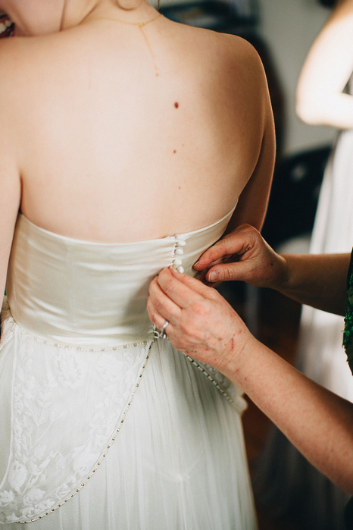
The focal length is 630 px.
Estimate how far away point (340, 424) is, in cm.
75.2
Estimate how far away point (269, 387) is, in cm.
77.7
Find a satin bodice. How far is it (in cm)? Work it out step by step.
Position in the image: (92, 283)
Endpoints: (7, 298), (221, 234)
Size in pixels = sqrt((221 - 7)**2 + (298 - 234)**2) = 223 px
True size ~ 29.0 cm
Distance = focal length * true size / size in pixels = 630 * 29.0 / 223 = 81.9 cm
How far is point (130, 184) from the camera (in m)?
0.746
